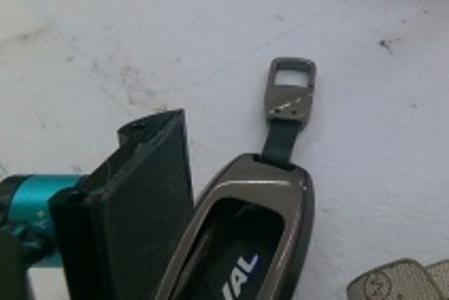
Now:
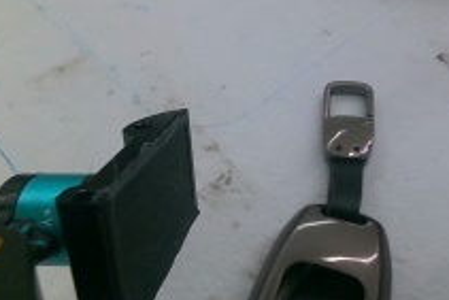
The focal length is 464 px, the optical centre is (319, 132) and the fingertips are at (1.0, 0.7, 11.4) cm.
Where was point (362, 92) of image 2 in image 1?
[306, 68]
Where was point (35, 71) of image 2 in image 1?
out of view
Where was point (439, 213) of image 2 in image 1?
[367, 172]
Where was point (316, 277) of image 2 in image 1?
[242, 212]
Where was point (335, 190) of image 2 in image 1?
[269, 144]
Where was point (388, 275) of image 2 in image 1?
[310, 216]
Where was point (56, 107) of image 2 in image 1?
[16, 69]
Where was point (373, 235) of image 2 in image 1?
[299, 178]
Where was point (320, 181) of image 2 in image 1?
[258, 141]
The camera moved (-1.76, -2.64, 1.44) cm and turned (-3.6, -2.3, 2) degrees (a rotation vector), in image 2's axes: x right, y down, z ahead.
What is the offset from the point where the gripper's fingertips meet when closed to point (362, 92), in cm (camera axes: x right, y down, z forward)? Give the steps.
Match in image 1: (306, 68)
Lens distortion: small
With the camera's turn undone = (306, 68) rotated by (3.6, 2.3, -2) degrees = (322, 38)
Shift in y = 38 - 92 = -54 px
Pixels from centre = 38 - 132 = -94 px
Depth = (focal length × move down - pixels from centre × move ahead) / shift = (464 × (-2.64) - (-94) × 1.44) / (-54) = (-1224.96 - (-135.36)) / (-54) = -1089.6 / (-54) = 20.2 cm
Right of the camera = (x - centre x) × depth / focal length = (362 - 319) × 20.2 / 464 = 1.9 cm
Down from the camera = (y - centre y) × depth / focal length = (92 - 132) × 20.2 / 464 = -1.7 cm
Offset = (right, down, depth) - fingertips = (1.9, -1.7, 20.2) - (1.0, 0.7, 11.4) = (0.9, -2.4, 8.8) cm
Between the fingers? no
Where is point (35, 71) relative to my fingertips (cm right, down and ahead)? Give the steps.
Match in image 1: out of view, so can't triangulate
Depth by eye ≈ 20.9 cm
Right of the camera ≈ -13.0 cm
Down from the camera ≈ -2.8 cm
Offset = (right, down, depth) - fingertips = (-13.0, -2.8, 20.9) - (1.0, 0.7, 11.4) = (-14.0, -3.5, 9.5) cm
Between the fingers? no
